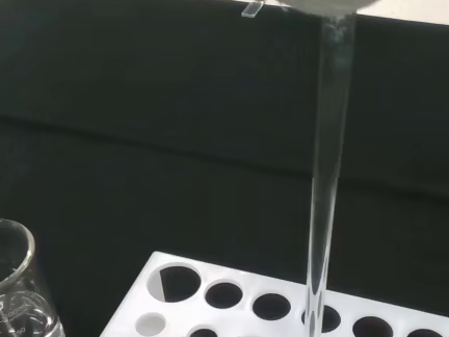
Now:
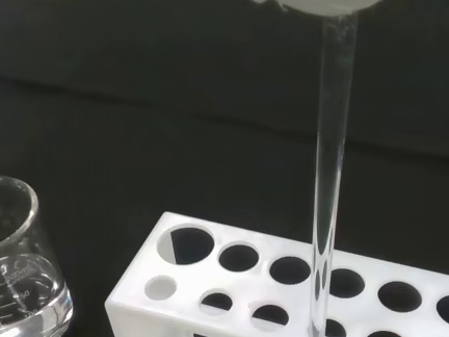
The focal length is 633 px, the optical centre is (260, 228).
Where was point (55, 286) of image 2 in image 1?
[49, 322]
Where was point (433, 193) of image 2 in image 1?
[407, 229]
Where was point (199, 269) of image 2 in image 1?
[186, 307]
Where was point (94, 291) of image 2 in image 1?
[84, 324]
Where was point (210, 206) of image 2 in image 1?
[196, 242]
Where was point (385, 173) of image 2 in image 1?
[362, 209]
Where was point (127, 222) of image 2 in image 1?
[117, 257]
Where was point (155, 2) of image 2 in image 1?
[143, 43]
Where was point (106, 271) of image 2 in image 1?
[97, 306]
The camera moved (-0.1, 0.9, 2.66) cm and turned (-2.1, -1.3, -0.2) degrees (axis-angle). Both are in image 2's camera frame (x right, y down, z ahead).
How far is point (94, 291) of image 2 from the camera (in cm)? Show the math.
Same point in image 1: (84, 324)
Lens distortion: small
With the camera's turn undone = (84, 324) rotated by (2.1, 1.3, 0.2) degrees = (100, 299)
Parallax in y = 299 - 291 = 8 px, too small to triangulate
Depth by eye ≈ 43.9 cm
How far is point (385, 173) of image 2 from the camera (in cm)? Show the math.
Same point in image 1: (362, 209)
Lens distortion: small
With the camera's turn undone = (362, 209) rotated by (2.1, 1.3, 0.2) degrees = (377, 186)
Parallax in y = 186 - 173 = 13 px
Pixels from centre = 186 - 228 = -42 px
Depth = (focal length · move down - pixels from centre · move ahead) / parallax = (633 · 0.9 - (-42) · 2.66) / 13 = (569.7 - (-111.72)) / 13 = 681.42 / 13 = 52.4 cm
